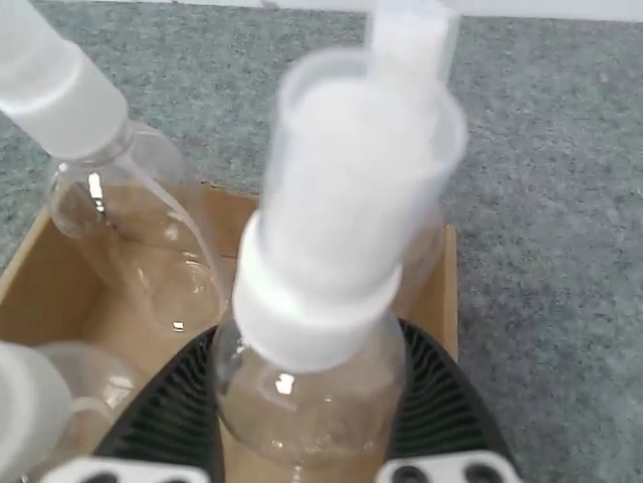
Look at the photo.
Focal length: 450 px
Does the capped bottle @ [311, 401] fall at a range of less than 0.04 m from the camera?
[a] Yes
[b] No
b

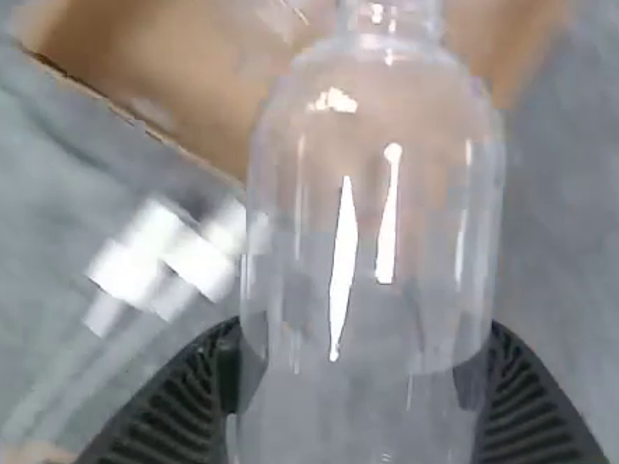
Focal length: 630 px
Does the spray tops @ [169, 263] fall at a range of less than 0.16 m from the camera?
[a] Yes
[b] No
b

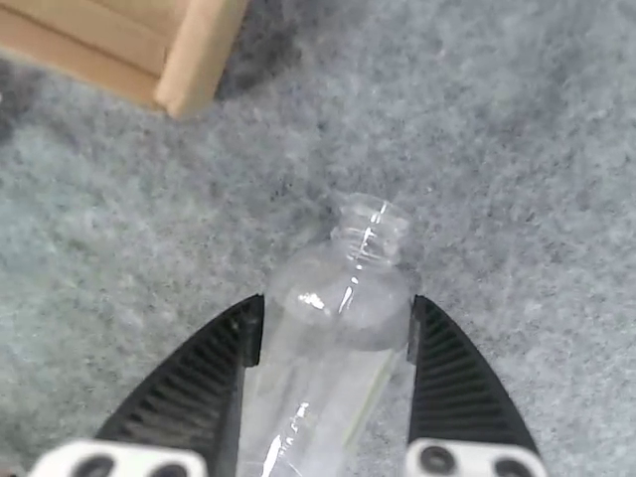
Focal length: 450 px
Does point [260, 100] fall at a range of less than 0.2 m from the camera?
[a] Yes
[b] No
a

